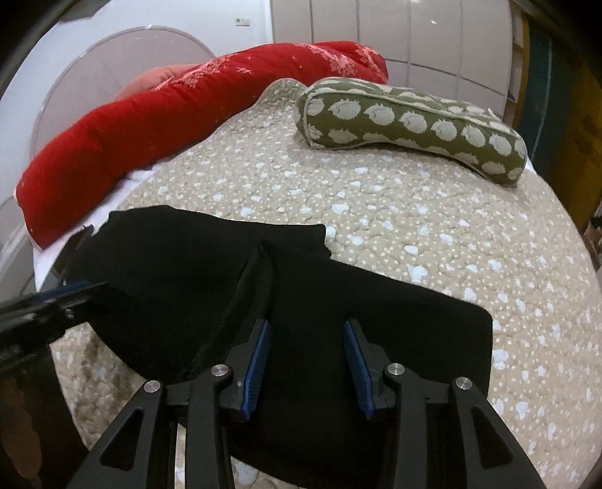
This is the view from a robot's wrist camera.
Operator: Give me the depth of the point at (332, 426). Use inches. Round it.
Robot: The depth is 4 in.
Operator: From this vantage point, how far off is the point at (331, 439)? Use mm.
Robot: About 89 mm from the camera.
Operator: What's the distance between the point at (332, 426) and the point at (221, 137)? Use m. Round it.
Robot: The distance is about 0.49 m.
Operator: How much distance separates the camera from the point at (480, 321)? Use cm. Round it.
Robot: Close to 11 cm.
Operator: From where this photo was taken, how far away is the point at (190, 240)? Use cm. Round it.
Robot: It's roughly 16 cm from the lens.
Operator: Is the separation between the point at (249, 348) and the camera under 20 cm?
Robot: yes
